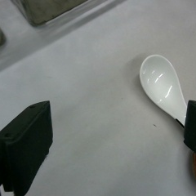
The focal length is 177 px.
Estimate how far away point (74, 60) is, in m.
0.19
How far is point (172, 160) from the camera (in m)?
0.17
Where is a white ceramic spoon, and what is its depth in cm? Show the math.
Location: (163, 87)
Edge pixels: (151, 56), (171, 116)
Span in the image = sqrt((171 - 151)^2 + (116 - 56)^2) = 63 px
True span ≈ 6.4 cm
Depth = focal length * true span / span in the image = 177 * 6.4 / 63 = 18.0 cm
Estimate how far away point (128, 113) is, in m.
0.18
